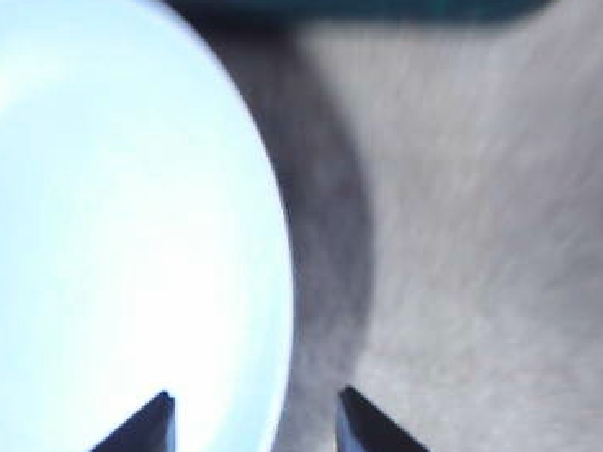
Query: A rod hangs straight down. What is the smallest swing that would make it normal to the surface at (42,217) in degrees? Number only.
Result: 0
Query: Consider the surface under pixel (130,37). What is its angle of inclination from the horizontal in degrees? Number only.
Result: 43
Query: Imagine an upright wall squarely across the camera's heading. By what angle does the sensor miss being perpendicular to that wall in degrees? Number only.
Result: 27
